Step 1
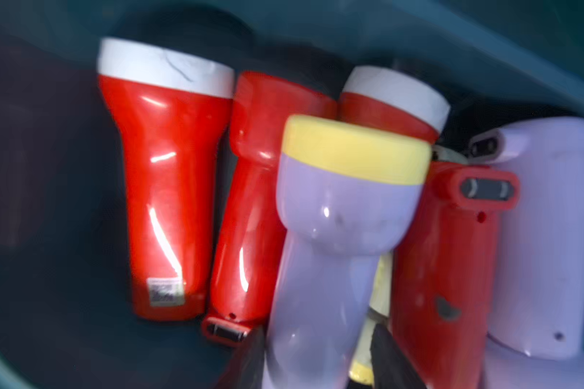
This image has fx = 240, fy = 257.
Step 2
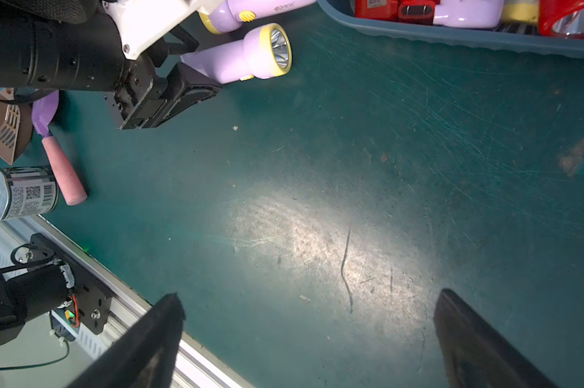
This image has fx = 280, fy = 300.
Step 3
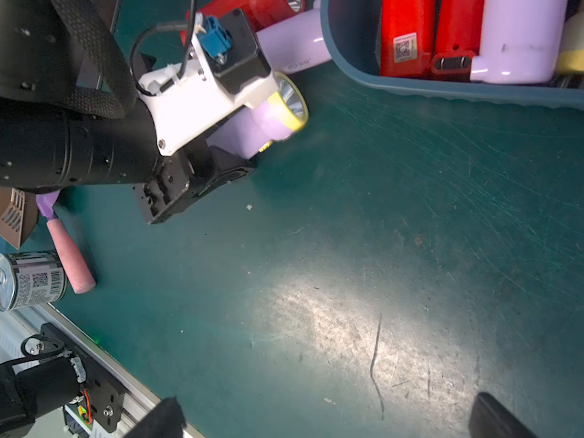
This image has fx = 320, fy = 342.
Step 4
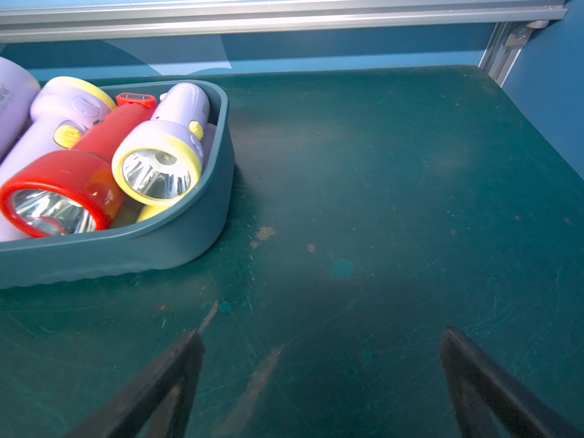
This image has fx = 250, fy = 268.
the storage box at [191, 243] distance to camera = 17.4 cm
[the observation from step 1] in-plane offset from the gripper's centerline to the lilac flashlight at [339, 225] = 0.8 cm right, 5.1 cm up
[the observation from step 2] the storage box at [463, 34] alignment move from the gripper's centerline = 10.3 cm right, 7.4 cm up
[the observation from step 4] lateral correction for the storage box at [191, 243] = 8.7 cm left
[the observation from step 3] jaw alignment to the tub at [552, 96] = 11.5 cm right, 7.8 cm up
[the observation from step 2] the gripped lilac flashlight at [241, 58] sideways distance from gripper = 5.7 cm left
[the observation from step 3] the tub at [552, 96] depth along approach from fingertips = 10.8 cm
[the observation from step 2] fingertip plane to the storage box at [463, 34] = 13.0 cm
